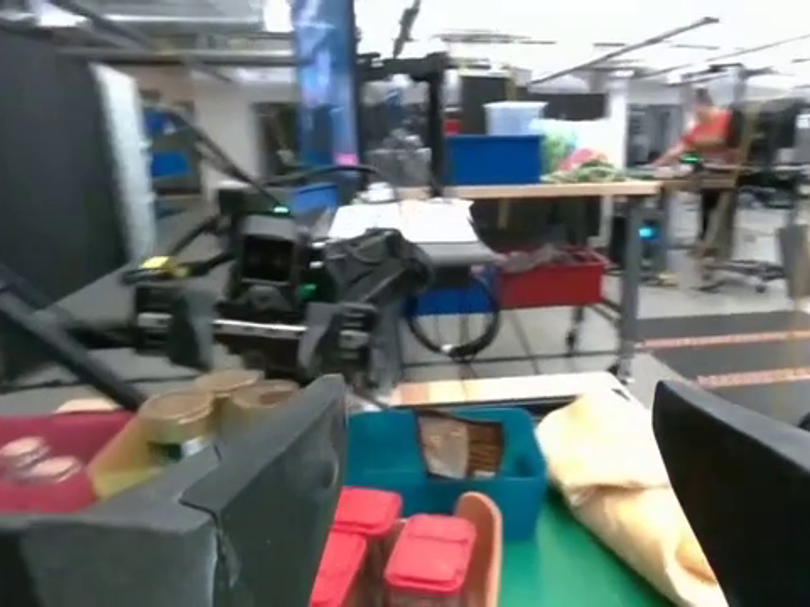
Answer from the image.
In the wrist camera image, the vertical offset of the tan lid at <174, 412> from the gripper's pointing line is 0.194 m down.
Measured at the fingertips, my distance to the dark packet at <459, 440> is 0.381 m.
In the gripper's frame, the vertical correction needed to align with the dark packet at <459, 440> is 0.222 m down.
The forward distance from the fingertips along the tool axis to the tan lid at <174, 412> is 0.310 m.
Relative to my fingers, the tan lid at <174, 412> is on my left.
